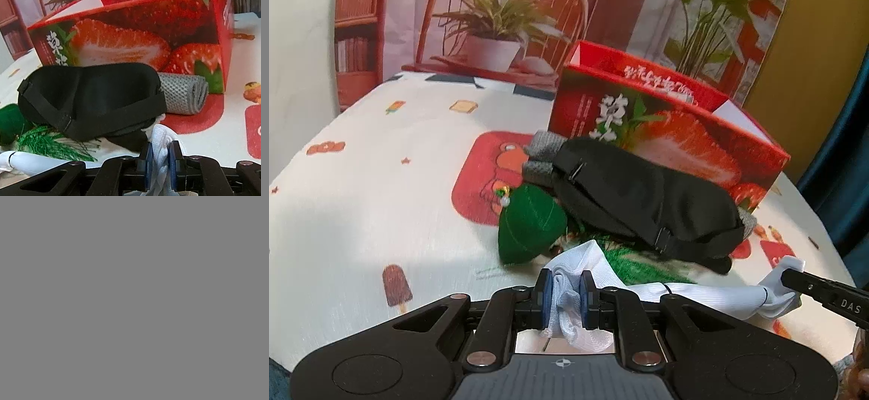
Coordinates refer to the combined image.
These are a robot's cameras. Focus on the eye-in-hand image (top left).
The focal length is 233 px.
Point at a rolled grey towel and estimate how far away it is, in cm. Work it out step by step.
Pixel: (187, 95)
Edge pixels: (180, 114), (184, 75)
Size in the image = sqrt((184 - 180)**2 + (114 - 75)**2) = 39 px
Actual size ~ 4.5 cm
Distance = focal length * actual size / size in the image = 233 * 4.5 / 39 = 26.9 cm
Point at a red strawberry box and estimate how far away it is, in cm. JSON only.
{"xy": [140, 36], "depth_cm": 27.3}
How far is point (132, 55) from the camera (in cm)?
29.5
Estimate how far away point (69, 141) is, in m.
0.276
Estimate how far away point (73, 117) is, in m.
0.271
